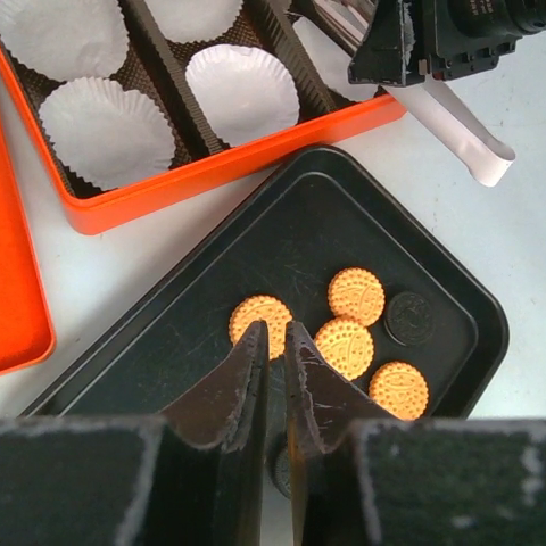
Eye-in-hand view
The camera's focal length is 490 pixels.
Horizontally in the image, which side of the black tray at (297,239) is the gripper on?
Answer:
left
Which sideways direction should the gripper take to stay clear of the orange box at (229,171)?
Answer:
right
